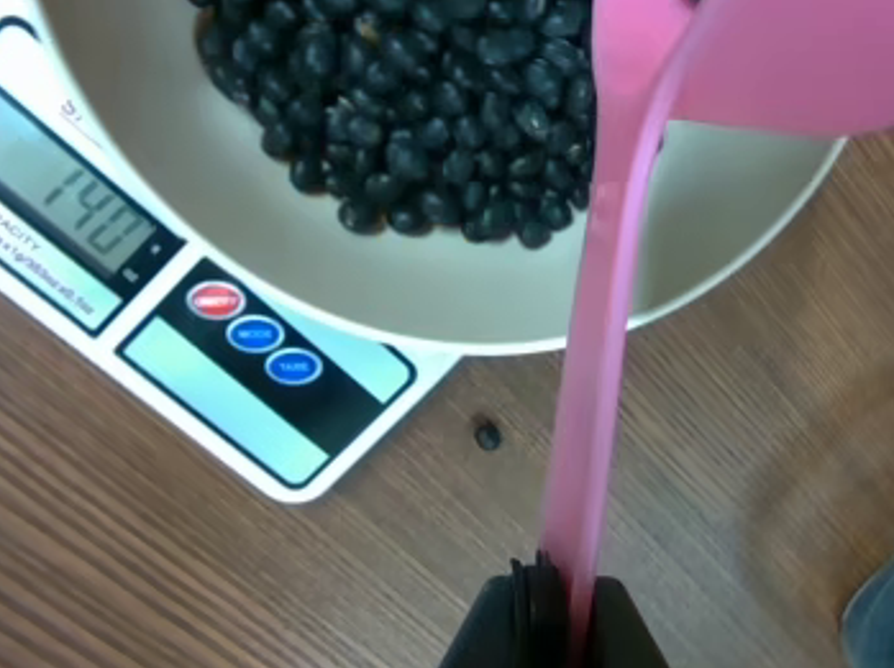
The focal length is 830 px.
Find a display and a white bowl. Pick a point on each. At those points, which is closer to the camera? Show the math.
Display: at (67, 198), depth ≈ 22.0 cm
White bowl: at (431, 290), depth ≈ 18.8 cm
Compare the depths: 18.8 < 22.0
Answer: white bowl
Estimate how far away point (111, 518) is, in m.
0.259
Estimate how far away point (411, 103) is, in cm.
19.9
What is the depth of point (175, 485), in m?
0.262
